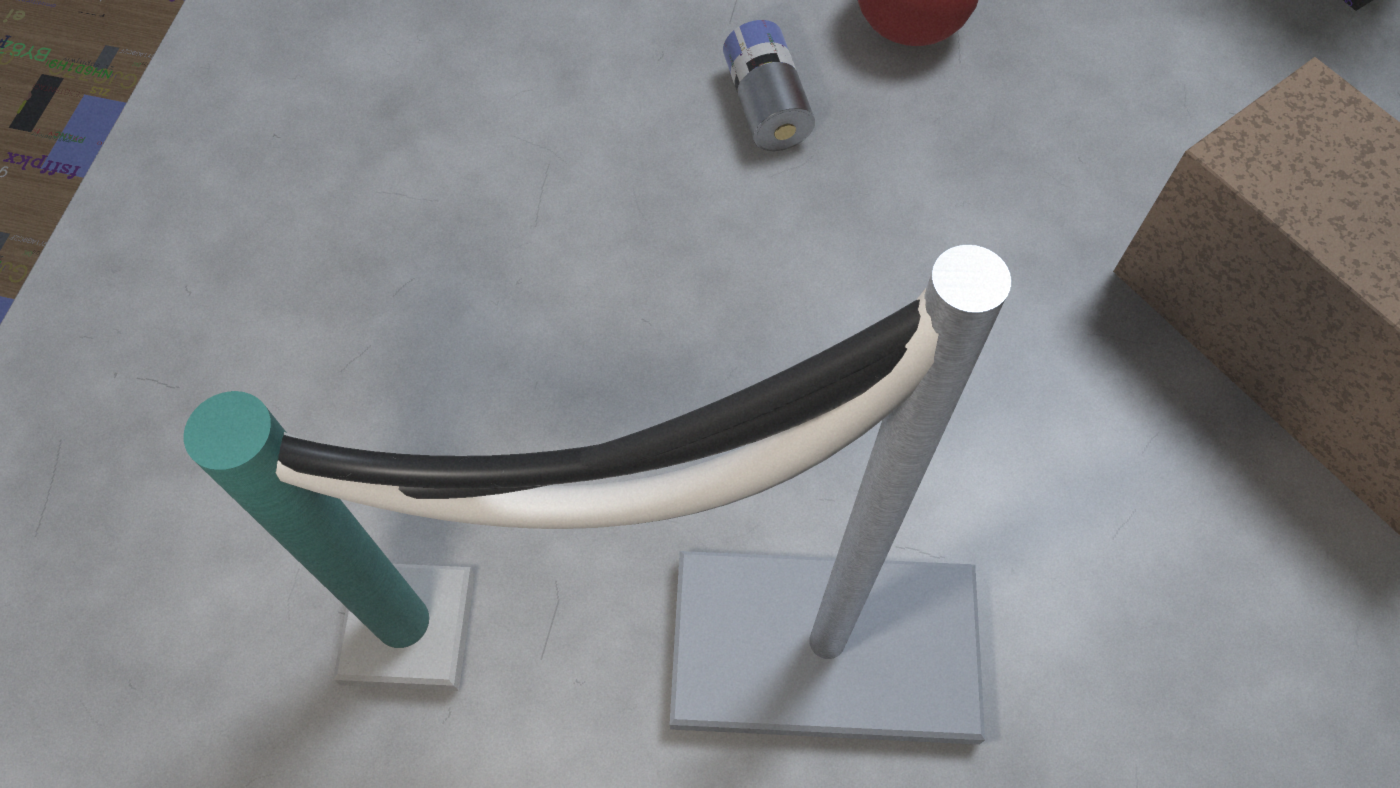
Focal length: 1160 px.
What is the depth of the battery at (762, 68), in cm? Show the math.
Physical span ≈ 6.8 cm
Opposite edges: (747, 23), (790, 147)
Span in pixels = sqrt((790 - 747)^2 + (147 - 23)^2) = 131 px
Distance from the camera = focal length * physical span / span in pixels = 1160 * 6.8 / 131 = 60.2 cm
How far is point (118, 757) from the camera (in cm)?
47.6
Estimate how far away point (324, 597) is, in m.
0.505
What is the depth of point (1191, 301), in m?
0.540
